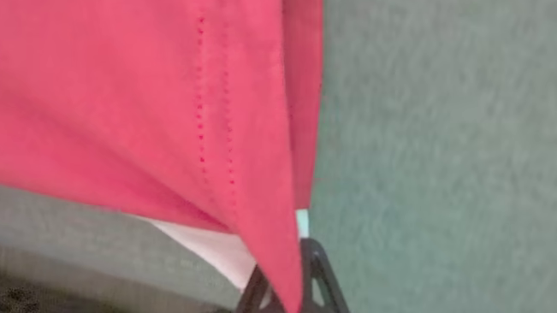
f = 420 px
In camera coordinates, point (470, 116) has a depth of 13.3 cm.
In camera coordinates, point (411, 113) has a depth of 13.4 cm.
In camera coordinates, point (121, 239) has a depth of 15.1 cm.
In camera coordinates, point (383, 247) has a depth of 14.1 cm.
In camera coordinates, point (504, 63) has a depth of 13.1 cm.
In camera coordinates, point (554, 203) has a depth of 13.5 cm.
